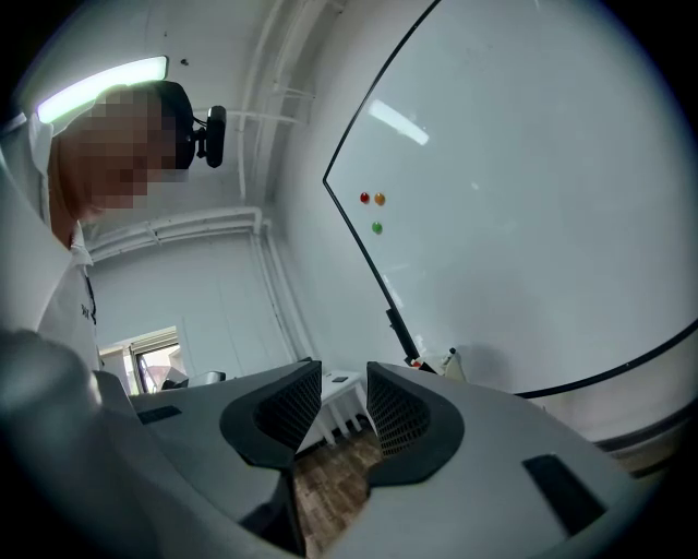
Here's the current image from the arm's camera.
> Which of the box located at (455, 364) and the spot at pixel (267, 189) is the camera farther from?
spot at pixel (267, 189)
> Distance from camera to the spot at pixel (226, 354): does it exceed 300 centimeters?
No
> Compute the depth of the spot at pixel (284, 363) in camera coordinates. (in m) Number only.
1.590
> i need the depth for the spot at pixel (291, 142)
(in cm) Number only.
163.1
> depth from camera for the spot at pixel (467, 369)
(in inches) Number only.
12.9
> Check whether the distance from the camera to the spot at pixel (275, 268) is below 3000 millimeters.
Yes
